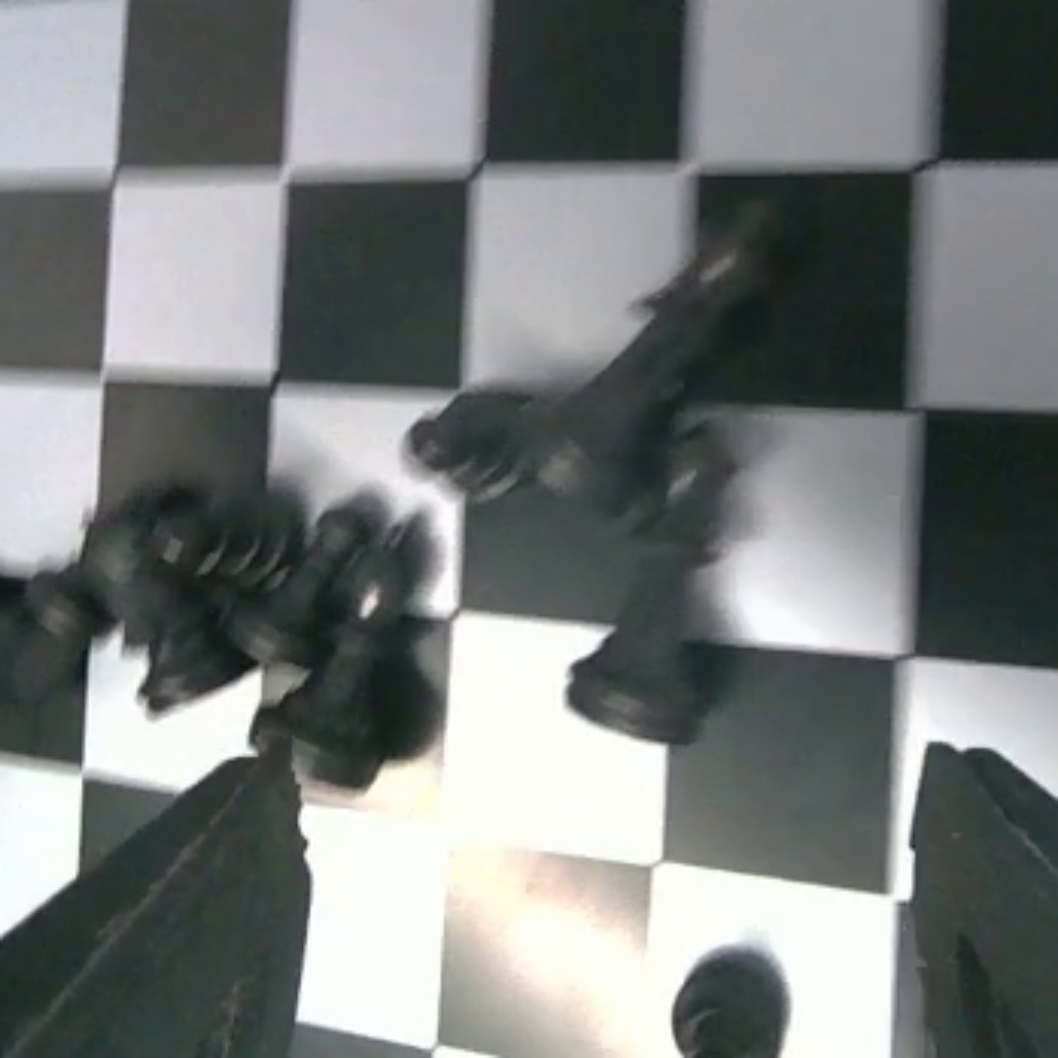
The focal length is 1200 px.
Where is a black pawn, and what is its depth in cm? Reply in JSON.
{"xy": [731, 1004], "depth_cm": 15.4}
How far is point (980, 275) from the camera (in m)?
0.15
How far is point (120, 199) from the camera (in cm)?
19.2
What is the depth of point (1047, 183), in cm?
15.2
